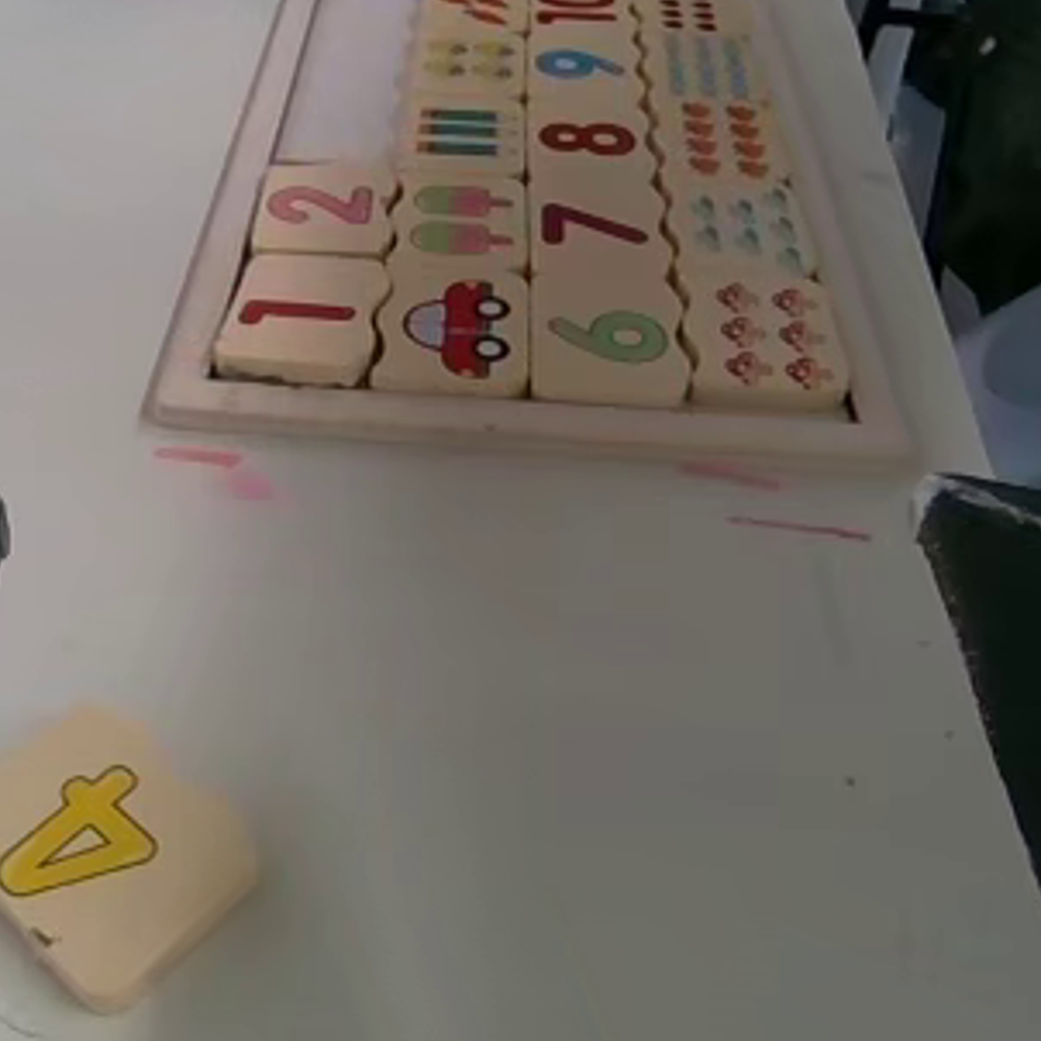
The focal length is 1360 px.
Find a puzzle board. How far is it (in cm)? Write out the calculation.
Pixel: (556, 232)
Endpoints: (219, 193), (838, 226)
Size in pixels = √((838 - 219)² + (226 - 193)²) = 620 px
Actual size ≈ 12.9 cm
Depth = focal length · actual size / size in pixels = 1360 · 12.9 / 620 = 28.3 cm
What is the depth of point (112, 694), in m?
0.19
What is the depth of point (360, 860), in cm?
17.2
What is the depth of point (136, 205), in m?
0.29
